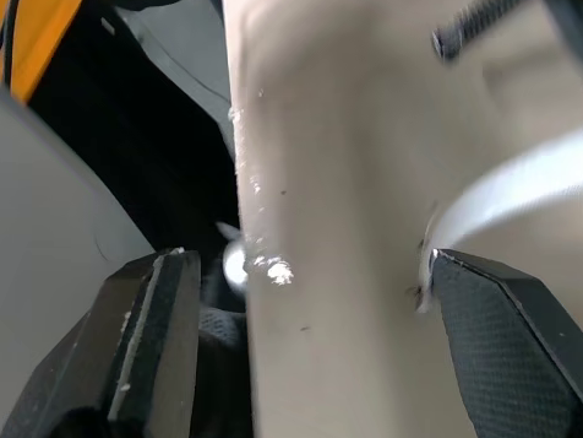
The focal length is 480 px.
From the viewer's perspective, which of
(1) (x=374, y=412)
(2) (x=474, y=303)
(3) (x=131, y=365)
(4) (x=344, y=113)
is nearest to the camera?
(3) (x=131, y=365)

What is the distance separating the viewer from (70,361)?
0.062 m

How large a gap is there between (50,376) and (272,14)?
1.021 ft

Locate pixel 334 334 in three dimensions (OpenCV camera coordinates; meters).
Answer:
(0.017, 0.046, 0.193)

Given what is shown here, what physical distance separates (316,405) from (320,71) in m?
0.181

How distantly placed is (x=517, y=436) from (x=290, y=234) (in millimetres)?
163

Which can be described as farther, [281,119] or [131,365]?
[281,119]

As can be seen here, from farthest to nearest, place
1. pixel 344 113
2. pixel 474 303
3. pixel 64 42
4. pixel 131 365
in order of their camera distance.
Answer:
1. pixel 64 42
2. pixel 344 113
3. pixel 474 303
4. pixel 131 365

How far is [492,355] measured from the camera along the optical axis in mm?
79

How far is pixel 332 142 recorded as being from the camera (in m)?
0.245

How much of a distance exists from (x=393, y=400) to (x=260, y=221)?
0.109m

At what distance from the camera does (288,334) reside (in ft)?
0.666

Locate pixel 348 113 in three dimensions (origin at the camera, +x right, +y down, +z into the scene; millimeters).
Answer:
(29, -54, 249)

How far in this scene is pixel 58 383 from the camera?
5.9 cm

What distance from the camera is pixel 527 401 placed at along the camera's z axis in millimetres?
69

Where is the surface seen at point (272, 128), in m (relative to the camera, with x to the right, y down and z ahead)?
(-0.011, -0.051, 0.272)

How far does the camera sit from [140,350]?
2.47 inches

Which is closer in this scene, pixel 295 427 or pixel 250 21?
pixel 295 427

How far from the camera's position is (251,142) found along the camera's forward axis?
0.901 ft

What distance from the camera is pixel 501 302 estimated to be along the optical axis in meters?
0.076

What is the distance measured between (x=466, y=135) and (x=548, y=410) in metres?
0.161

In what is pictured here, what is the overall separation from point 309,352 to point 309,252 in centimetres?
4.6

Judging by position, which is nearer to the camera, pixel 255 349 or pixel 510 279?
pixel 510 279
